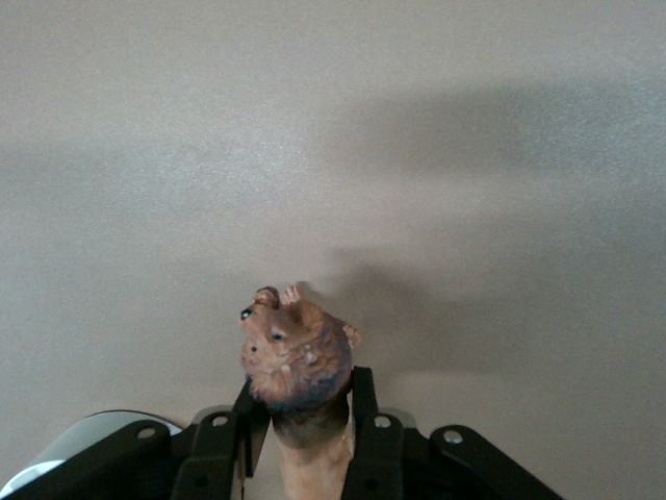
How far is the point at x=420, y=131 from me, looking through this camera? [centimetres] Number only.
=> 16.3
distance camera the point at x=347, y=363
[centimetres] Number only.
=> 12.7
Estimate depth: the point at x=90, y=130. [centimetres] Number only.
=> 18.0
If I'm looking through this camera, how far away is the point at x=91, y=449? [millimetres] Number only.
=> 103
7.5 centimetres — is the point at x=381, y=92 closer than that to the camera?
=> no
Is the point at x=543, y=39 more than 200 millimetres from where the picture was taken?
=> no
